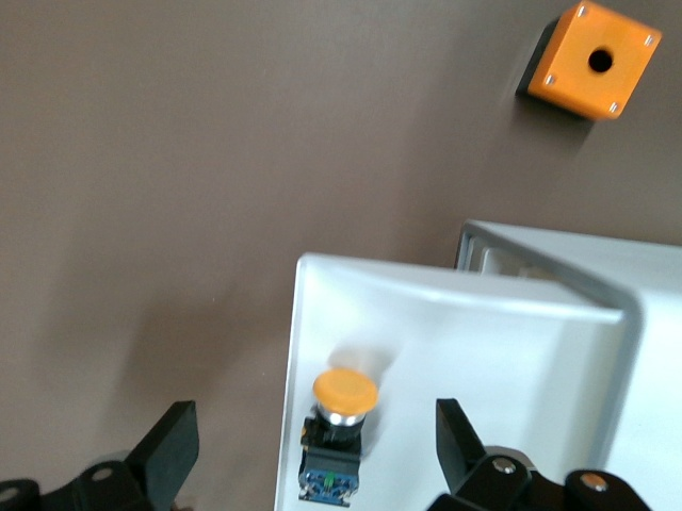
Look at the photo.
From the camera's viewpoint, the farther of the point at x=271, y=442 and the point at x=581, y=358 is the point at x=271, y=442.
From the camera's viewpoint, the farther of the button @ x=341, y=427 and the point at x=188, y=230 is the point at x=188, y=230.
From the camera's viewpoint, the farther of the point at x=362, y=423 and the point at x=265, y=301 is the point at x=265, y=301.
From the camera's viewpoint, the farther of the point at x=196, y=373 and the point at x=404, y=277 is the point at x=196, y=373.
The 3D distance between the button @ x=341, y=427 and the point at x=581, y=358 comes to 14.0 centimeters.
